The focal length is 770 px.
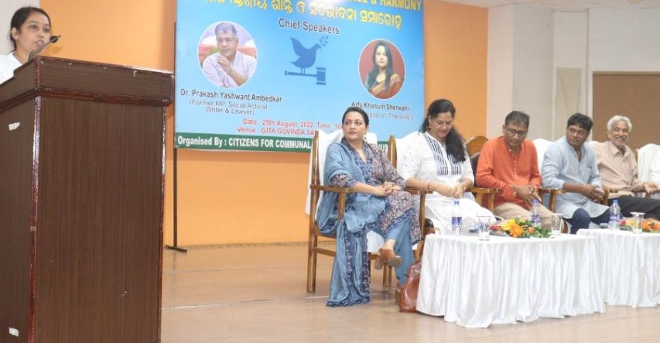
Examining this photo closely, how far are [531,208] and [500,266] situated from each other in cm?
122

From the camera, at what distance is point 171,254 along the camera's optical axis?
628cm

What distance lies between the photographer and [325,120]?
24.3 ft

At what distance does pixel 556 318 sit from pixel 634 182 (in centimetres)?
223

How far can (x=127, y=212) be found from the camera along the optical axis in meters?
2.63

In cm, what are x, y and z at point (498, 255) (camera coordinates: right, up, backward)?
(81, -40, -367)

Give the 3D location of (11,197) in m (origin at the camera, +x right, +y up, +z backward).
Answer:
(-1.04, -0.08, -2.55)

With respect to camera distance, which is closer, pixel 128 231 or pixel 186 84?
pixel 128 231

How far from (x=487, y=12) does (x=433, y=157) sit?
4648mm

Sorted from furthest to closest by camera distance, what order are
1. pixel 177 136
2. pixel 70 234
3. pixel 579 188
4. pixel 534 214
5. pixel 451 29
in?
pixel 451 29 → pixel 177 136 → pixel 579 188 → pixel 534 214 → pixel 70 234

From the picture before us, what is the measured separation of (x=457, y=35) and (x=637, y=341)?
569 cm

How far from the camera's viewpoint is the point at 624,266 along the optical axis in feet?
14.4

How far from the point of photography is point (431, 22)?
27.4 feet

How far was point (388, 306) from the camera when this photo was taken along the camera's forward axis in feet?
13.7

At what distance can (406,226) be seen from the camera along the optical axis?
4258mm

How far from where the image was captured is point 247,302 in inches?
164

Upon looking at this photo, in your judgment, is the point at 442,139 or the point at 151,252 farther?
the point at 442,139

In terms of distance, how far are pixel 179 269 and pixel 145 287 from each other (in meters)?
2.75

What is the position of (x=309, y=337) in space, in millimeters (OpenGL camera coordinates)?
(-86, -713, -3292)

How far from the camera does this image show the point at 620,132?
18.2ft

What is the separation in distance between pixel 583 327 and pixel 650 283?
0.97 m

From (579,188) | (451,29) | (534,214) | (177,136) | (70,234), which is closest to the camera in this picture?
(70,234)

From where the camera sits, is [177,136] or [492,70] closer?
[177,136]
